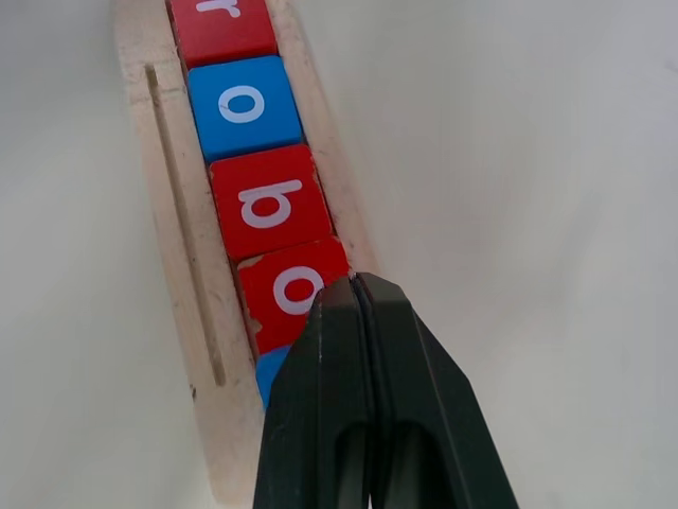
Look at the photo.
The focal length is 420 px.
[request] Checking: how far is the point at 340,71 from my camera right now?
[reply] 5.4 inches
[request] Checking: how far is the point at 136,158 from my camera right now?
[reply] 4.9 inches
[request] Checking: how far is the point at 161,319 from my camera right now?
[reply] 4.5 inches
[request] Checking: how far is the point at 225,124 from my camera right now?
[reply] 4.8 inches
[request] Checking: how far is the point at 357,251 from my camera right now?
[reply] 4.7 inches
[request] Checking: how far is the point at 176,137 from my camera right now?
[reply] 4.9 inches
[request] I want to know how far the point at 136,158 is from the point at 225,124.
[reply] 1.1 inches
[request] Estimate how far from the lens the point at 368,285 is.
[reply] 3.4 inches
